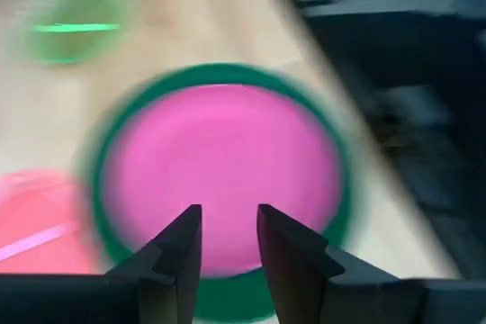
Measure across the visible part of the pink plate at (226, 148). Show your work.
Real span ~ 22.8 cm
Edge pixels: (119, 235), (316, 120)
Apparent span = sqrt((316 - 119)**2 + (235 - 120)**2) = 228 px
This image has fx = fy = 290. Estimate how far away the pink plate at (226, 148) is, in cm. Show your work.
Depth = focal length * real span / apparent span = 290 * 22.8 / 228 = 29.0 cm
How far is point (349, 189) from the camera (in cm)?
26.9
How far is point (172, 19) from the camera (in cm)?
41.4
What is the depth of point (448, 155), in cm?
30.4
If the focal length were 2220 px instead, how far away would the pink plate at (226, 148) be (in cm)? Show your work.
Depth = focal length * real span / apparent span = 2220 * 22.8 / 228 = 222.0 cm
